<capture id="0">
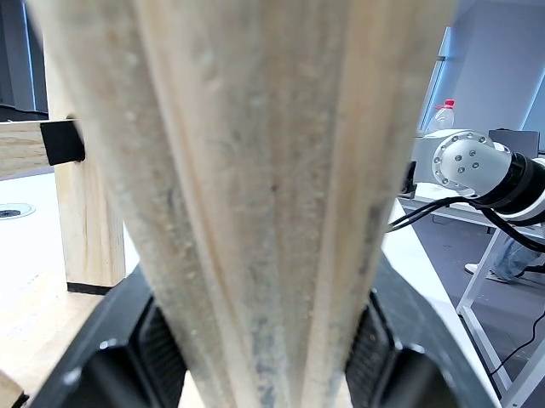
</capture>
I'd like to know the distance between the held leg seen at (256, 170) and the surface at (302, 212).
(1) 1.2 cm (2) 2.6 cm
(1)
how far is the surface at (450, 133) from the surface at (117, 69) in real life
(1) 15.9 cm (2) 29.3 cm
(2)
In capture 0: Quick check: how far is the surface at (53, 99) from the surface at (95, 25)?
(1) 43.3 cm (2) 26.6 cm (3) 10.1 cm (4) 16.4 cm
(4)
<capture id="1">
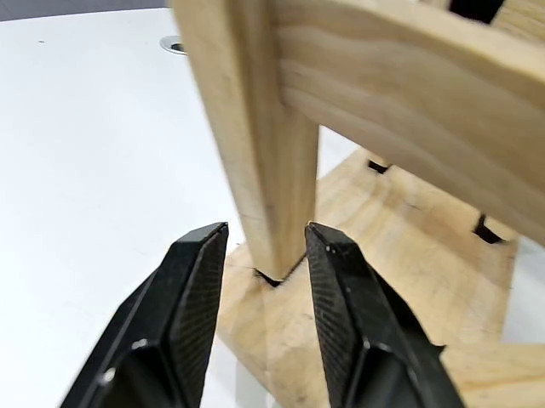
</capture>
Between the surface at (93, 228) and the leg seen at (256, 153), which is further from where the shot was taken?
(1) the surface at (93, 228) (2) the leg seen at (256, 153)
(1)
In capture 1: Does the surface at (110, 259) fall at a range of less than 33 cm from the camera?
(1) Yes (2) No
(1)
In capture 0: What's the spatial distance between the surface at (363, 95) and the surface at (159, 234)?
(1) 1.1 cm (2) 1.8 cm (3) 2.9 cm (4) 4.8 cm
(4)
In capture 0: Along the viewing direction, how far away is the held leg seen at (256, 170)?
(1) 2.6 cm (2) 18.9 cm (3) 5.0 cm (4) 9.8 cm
(3)
